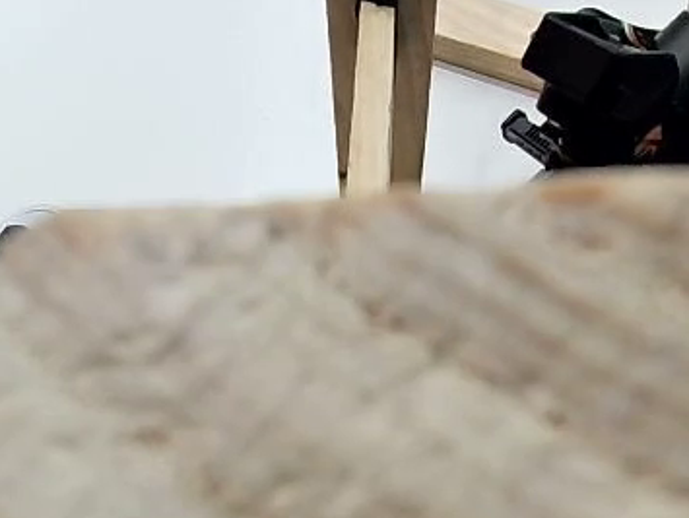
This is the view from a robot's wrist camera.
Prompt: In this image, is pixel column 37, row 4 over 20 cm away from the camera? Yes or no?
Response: yes

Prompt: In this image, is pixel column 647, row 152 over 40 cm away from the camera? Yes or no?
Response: no

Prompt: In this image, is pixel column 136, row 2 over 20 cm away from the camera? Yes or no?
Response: yes

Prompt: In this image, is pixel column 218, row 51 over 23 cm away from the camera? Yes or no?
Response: yes

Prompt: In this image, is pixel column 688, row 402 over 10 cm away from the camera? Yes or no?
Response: no

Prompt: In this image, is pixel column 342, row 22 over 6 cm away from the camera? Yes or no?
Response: yes

